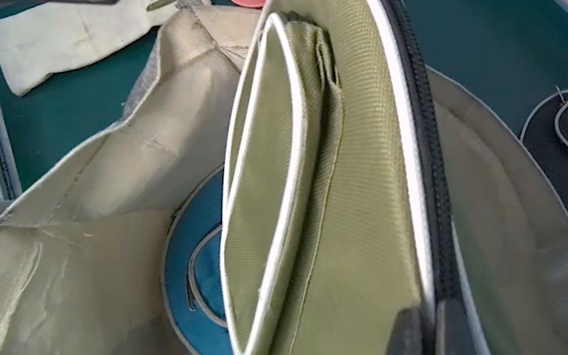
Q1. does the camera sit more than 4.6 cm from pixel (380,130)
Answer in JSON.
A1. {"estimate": true}

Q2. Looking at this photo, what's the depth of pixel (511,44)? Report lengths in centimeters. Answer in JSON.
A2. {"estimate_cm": 56.5}

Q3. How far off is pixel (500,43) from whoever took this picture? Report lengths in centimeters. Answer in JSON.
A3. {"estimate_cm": 56.8}

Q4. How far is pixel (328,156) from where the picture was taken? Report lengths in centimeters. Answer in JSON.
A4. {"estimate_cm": 13.7}

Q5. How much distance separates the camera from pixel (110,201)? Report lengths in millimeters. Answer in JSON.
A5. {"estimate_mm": 322}

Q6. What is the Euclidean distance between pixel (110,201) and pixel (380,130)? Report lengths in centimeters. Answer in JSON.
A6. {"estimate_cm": 25.2}

